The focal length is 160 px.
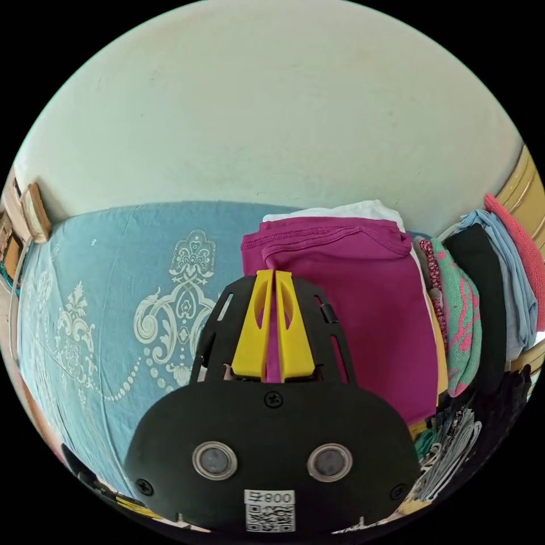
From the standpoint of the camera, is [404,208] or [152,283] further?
[404,208]

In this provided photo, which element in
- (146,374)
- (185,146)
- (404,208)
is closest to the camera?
(146,374)

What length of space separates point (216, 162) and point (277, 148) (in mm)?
169

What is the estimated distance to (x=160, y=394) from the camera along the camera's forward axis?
23.0cm

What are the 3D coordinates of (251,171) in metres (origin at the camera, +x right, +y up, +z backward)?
(-0.062, 0.289, -0.381)

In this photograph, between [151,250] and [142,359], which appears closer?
[142,359]

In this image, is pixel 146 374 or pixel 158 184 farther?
pixel 158 184

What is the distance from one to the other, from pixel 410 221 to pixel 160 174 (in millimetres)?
930

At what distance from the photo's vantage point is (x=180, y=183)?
390 mm

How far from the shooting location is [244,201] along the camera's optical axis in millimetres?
467

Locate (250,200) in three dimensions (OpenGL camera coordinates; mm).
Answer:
(-75, 241, -468)

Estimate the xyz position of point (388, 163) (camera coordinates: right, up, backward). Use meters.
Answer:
(0.323, 0.320, -0.309)

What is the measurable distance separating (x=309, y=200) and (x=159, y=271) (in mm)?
480

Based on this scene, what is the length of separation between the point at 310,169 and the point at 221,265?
34.8 centimetres

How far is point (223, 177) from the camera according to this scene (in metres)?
0.392

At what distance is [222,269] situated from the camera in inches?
14.20

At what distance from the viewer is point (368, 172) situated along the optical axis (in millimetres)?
354

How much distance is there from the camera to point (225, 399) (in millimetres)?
44

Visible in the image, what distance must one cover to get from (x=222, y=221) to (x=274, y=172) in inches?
7.89

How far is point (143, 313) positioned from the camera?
0.292 meters

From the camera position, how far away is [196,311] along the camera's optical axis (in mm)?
315

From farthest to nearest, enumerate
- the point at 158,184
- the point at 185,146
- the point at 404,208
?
the point at 404,208 → the point at 158,184 → the point at 185,146

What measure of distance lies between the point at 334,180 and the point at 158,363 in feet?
2.121
